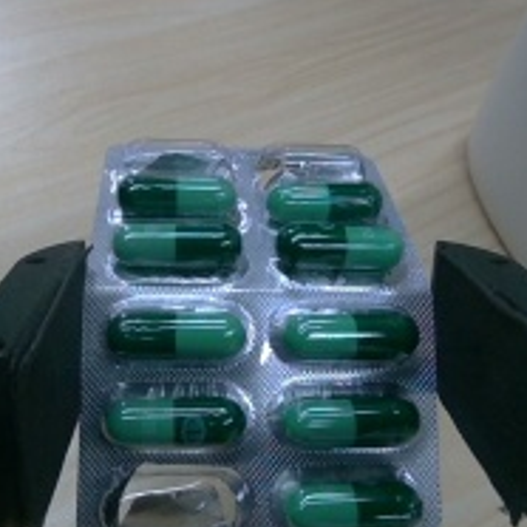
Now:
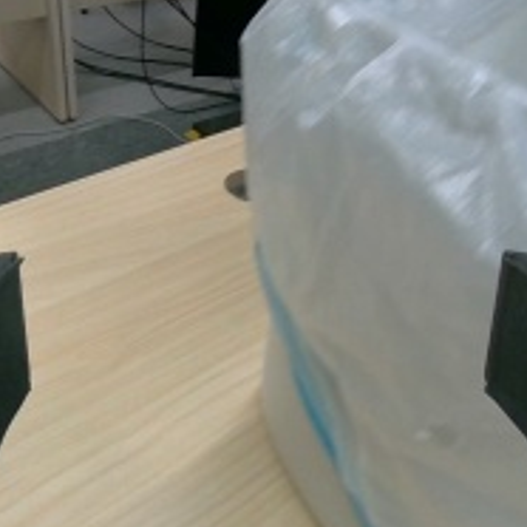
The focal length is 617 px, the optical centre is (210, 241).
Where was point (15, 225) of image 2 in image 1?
out of view
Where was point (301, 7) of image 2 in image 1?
out of view
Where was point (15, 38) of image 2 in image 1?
out of view
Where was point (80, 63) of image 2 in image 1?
out of view
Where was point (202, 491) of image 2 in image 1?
hidden
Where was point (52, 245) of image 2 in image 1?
out of view
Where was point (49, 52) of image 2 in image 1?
out of view
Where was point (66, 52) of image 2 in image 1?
out of view
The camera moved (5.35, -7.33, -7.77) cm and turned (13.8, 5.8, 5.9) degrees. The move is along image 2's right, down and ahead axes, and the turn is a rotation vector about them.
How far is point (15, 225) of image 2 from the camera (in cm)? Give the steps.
Match in image 1: out of view, so can't triangulate
Depth ≈ 46.8 cm
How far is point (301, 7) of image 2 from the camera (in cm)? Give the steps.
Match in image 1: out of view, so can't triangulate
Depth ≈ 19.6 cm
